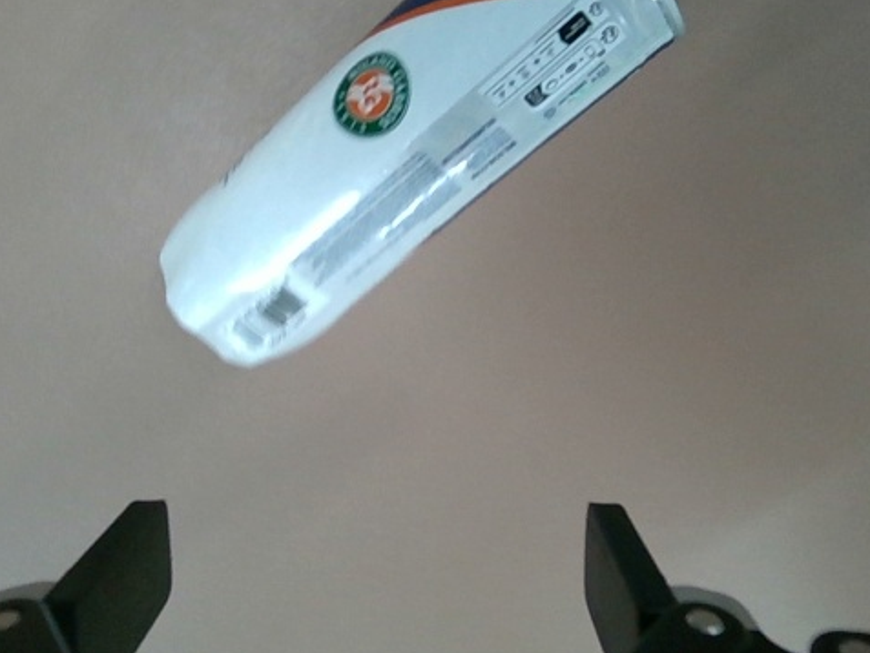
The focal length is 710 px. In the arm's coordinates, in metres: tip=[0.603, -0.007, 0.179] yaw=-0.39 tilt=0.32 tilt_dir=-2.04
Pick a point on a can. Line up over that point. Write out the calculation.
Can: pixel (551, 4)
Where the gripper would land: (408, 254)
Error right in the picture ≈ 0.051 m
Error up in the picture ≈ 0.113 m
Picture right, in the arm's axes = (cos(yaw), sin(yaw)) = (cos(-0.39), sin(-0.39)) = (0.925, -0.380)
Picture up, in the arm's axes = (-sin(yaw), cos(yaw)) = (0.380, 0.925)
Move = error right × picture right + error up × picture up = 0.051 × (0.925, -0.380) + 0.113 × (0.380, 0.925) = (0.090, 0.085) m
New position = tip + move = (0.603, -0.007) + (0.090, 0.085) = (0.693, 0.078) m
Distance to move = √(0.090² + 0.085²) = 0.124 m
Lined up to begin with (within 0.02 m)? 0.124 ≥ 0.02, so no
